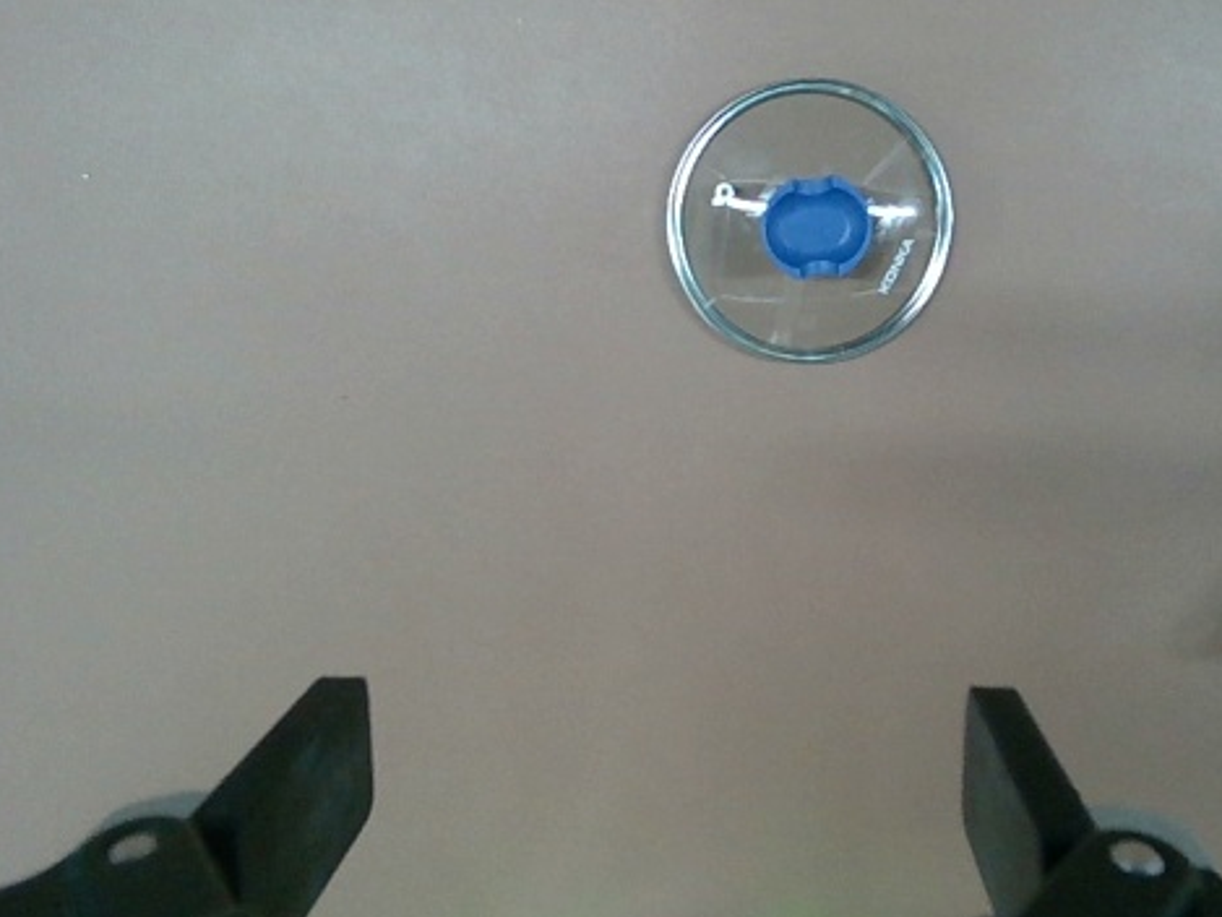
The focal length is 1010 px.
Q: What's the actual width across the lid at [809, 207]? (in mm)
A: Just about 174 millimeters.
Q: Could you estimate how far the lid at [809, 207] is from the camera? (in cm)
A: Close to 56.3 centimeters.
